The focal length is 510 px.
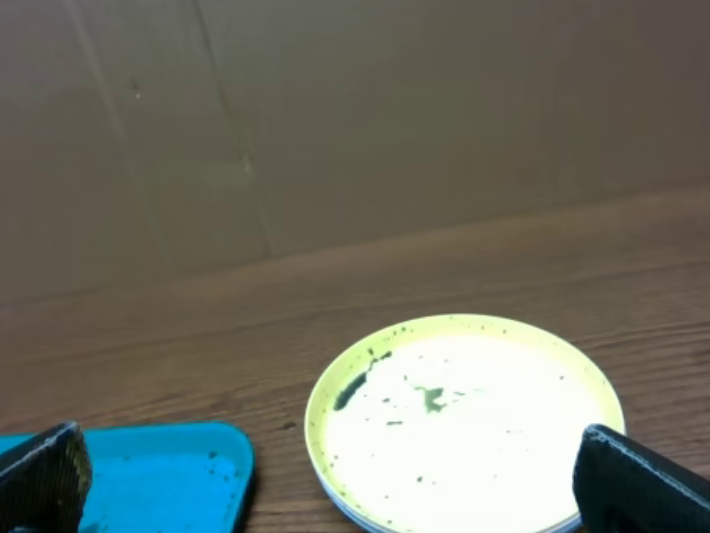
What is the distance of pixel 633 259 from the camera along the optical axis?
1.524 feet

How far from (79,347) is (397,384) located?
1.250 feet

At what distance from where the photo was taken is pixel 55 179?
2.010 ft

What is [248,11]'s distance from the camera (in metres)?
0.517

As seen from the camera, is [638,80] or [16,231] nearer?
[638,80]

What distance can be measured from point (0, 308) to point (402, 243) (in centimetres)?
57.3

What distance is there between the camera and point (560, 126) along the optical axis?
553 millimetres

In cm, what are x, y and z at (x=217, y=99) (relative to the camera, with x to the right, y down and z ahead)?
(-15.5, -18.7, 56.0)

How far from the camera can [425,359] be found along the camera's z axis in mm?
378

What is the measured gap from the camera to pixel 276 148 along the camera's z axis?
582 mm

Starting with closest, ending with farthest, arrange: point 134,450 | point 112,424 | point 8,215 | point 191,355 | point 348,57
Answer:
point 134,450
point 112,424
point 191,355
point 348,57
point 8,215

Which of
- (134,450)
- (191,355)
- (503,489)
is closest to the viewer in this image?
(503,489)

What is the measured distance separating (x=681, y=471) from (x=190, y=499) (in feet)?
1.030

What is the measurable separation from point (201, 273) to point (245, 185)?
135mm

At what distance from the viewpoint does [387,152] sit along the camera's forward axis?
1.891 feet

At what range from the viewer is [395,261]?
1.843 feet

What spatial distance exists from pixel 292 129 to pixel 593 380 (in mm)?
401

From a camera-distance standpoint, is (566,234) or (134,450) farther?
(566,234)

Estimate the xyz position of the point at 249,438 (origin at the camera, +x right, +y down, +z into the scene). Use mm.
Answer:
(-76, 124, 365)

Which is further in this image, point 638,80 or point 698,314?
point 638,80

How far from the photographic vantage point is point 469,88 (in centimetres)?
54.0

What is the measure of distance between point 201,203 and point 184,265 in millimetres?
94

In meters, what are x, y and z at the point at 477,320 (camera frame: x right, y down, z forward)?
(0.091, 0.041, 0.388)
